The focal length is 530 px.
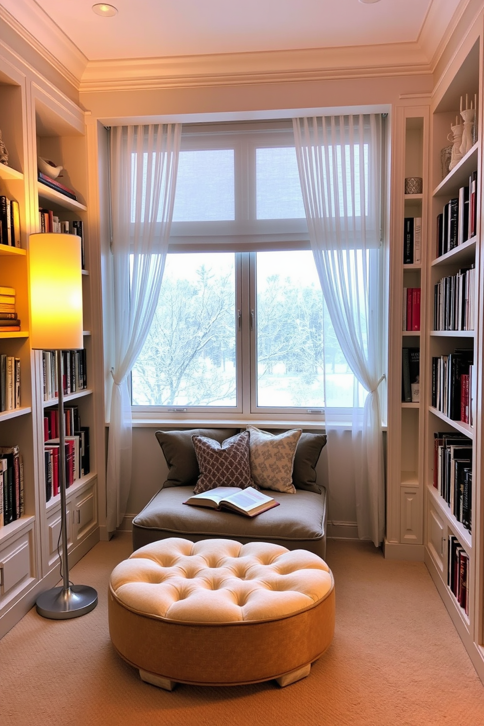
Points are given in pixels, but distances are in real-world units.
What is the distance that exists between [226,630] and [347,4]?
278 centimetres

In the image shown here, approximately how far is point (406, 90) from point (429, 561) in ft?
8.75

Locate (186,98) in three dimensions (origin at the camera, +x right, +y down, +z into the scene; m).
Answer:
(-0.33, -1.56, 3.15)

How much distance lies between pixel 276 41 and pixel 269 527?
2.56 metres

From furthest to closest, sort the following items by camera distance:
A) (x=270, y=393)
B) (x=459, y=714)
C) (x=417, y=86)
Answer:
(x=270, y=393) → (x=417, y=86) → (x=459, y=714)

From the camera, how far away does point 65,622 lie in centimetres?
253

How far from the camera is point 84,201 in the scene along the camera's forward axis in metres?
3.31

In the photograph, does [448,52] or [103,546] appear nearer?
[448,52]

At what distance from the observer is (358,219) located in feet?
10.8

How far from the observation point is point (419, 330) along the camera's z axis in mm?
3080

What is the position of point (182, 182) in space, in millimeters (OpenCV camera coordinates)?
(-389, -1182, 3502)

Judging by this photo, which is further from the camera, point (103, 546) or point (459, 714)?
point (103, 546)

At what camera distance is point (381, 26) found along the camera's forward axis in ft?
8.95

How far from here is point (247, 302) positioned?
3.57 m

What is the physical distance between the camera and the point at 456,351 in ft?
9.22

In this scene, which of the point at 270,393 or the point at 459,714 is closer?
the point at 459,714

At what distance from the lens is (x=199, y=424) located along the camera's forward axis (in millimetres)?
3514

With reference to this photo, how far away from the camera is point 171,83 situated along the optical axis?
10.3ft

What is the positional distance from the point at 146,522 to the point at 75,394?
0.90m

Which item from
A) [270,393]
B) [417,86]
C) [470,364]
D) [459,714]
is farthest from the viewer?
[270,393]

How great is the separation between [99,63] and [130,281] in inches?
49.9

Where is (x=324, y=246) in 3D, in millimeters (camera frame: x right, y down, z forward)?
(509, -719, 3287)

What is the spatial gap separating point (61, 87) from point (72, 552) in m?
2.63
